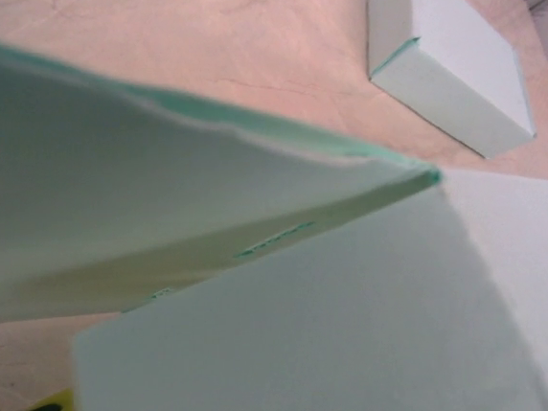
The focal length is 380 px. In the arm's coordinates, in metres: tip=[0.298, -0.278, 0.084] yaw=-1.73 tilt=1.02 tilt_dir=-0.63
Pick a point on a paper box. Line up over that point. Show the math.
Paper box: at (437, 56)
Where the gripper would land: (180, 372)
Offset right in the image ≈ 0.138 m
Offset up in the image ≈ 0.194 m
Image right, in the arm's axes = (cos(yaw), sin(yaw)) = (cos(-1.73), sin(-1.73)) = (-0.159, -0.987)
Image up, in the arm's axes = (-sin(yaw), cos(yaw)) = (0.987, -0.159)
Move = offset right × image right + offset up × image up = 0.138 × (-0.159, -0.987) + 0.194 × (0.987, -0.159) = (0.170, -0.167) m
New position = tip + move = (0.298, -0.278) + (0.170, -0.167) = (0.468, -0.445) m
Distance to move = √(0.170² + (-0.167)²) = 0.238 m
Lined up to begin with (within 0.02 m)? 0.238 ≥ 0.02, so no
